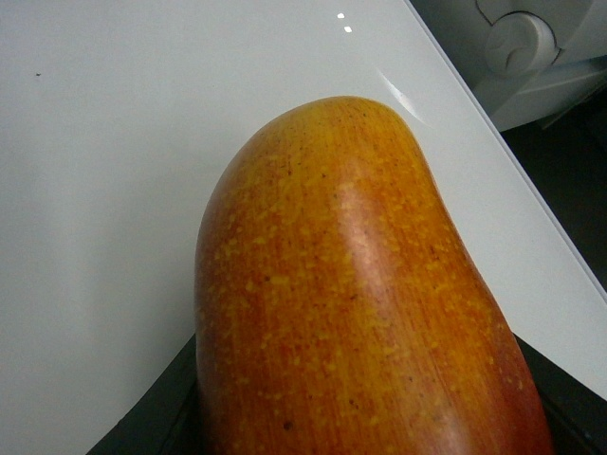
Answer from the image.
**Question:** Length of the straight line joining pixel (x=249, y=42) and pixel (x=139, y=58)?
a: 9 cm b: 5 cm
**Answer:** b

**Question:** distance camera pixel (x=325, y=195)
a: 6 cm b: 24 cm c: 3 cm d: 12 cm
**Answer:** a

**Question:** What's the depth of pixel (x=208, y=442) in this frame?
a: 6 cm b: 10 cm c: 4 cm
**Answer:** a

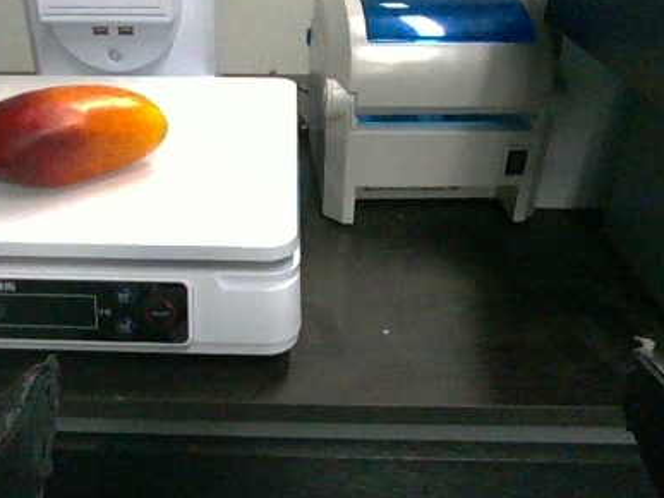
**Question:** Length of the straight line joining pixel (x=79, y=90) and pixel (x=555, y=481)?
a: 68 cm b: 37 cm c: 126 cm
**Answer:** b

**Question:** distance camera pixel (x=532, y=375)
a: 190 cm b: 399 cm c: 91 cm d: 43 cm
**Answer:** d

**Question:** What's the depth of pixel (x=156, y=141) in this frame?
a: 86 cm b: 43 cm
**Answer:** b

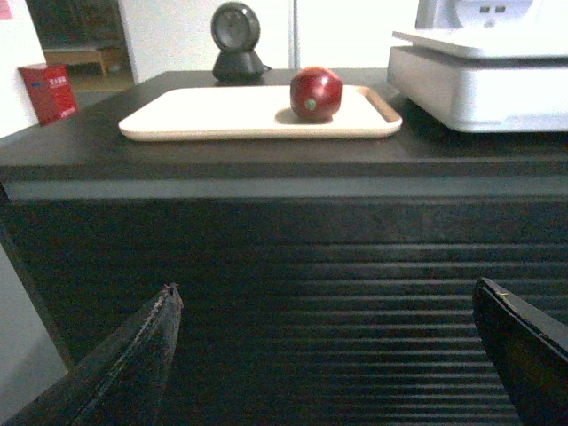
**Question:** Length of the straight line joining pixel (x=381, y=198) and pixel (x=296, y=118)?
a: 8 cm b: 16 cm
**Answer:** b

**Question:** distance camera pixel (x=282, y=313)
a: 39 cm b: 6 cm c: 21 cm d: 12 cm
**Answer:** a

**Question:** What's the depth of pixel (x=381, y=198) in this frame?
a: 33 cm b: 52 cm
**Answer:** a

